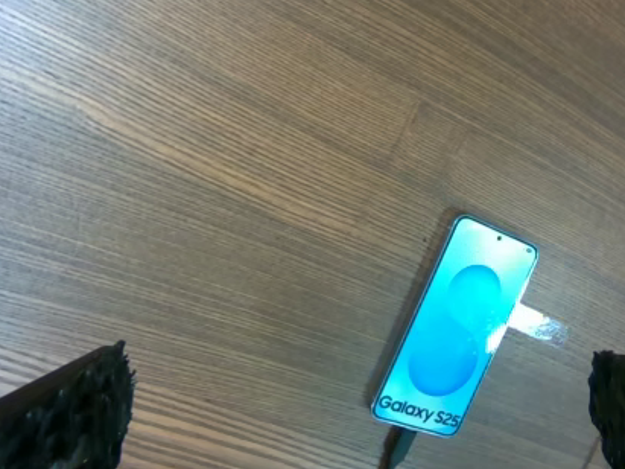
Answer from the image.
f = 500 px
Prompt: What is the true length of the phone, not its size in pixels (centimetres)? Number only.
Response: 14.5

